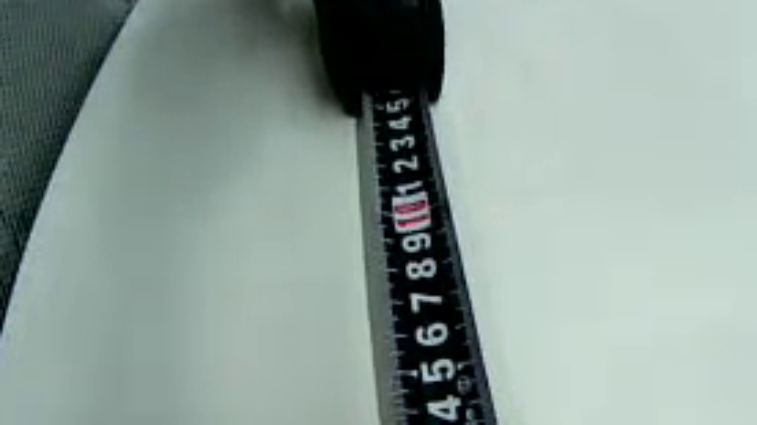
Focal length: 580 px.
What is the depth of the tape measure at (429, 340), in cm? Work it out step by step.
Actual span ~ 2.5 cm
Edge pixels: (379, 352), (476, 330)
Span in pixels = sqrt((476 - 379)**2 + (352 - 330)**2) = 99 px
Depth = focal length * actual span / span in pixels = 580 * 2.5 / 99 = 14.6 cm
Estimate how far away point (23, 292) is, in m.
0.17
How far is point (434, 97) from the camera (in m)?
0.21
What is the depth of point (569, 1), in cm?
25.1
